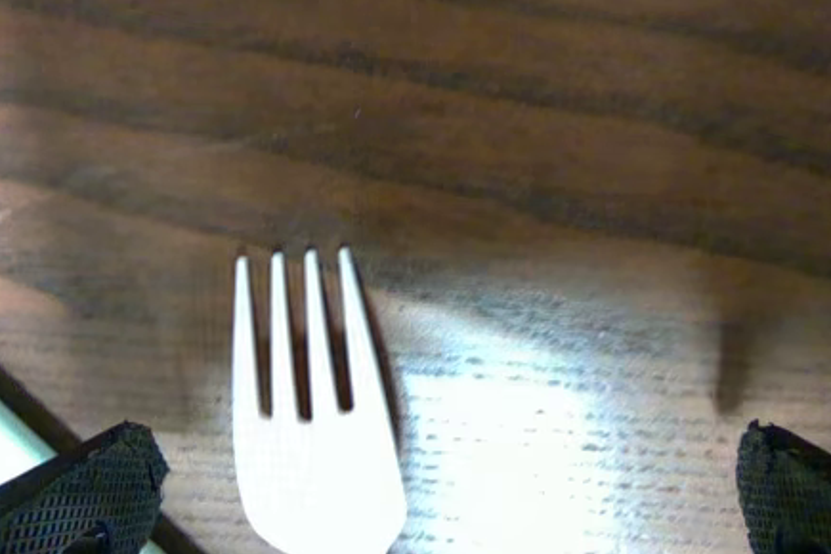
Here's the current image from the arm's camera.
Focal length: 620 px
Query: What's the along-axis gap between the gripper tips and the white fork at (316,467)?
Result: About 0.006 m, forward only.
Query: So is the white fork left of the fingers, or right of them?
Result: Looks like left.
